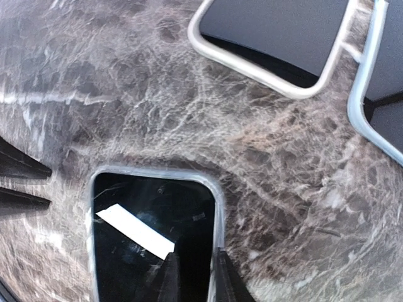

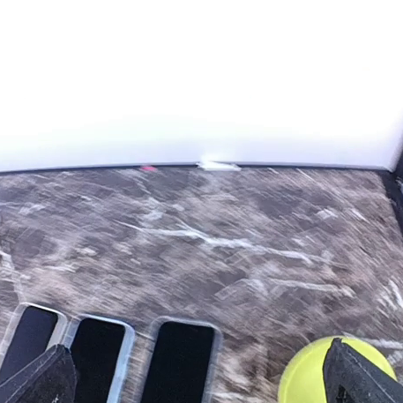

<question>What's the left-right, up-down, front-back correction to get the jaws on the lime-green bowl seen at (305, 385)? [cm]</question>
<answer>9.9 centimetres to the right, 16.2 centimetres down and 8.4 centimetres forward.</answer>
